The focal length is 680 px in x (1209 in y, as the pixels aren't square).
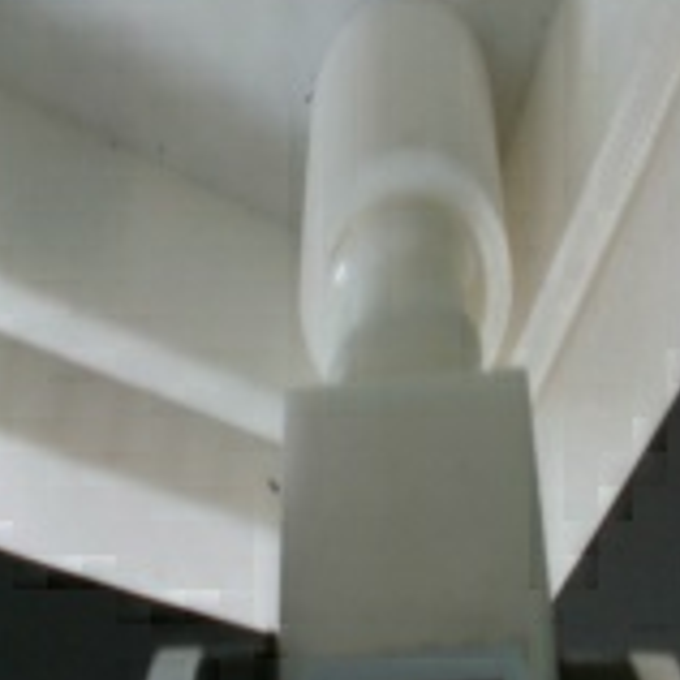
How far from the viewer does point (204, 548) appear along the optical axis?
13.5 cm

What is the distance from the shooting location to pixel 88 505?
128 millimetres

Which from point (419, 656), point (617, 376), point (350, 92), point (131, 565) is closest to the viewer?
point (419, 656)

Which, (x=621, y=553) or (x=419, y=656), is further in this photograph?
(x=621, y=553)

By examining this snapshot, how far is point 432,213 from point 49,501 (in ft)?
0.27

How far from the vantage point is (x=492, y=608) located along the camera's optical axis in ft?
0.24

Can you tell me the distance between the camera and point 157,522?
0.429ft

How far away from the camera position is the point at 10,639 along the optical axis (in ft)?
0.66

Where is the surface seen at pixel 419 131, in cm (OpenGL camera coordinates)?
(1.0, 1.5, -8.6)

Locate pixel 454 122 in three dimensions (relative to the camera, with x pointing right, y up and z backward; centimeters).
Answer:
(1.5, 1.6, -8.8)

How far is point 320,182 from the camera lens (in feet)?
0.30

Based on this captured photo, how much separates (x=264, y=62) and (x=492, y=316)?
0.05m

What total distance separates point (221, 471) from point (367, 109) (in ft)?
0.19

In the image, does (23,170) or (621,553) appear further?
(621,553)

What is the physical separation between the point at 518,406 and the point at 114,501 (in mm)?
82

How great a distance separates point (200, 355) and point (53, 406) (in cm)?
2.6

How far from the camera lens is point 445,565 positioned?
0.07 meters

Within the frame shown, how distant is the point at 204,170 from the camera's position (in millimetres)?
132

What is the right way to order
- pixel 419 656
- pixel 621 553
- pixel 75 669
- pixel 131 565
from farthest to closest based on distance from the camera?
pixel 75 669 → pixel 621 553 → pixel 131 565 → pixel 419 656

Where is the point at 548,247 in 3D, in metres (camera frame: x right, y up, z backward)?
(0.033, 0.008, -0.107)

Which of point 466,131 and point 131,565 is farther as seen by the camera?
point 131,565

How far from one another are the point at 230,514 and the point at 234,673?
0.05 metres

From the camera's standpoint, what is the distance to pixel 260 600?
0.14 metres
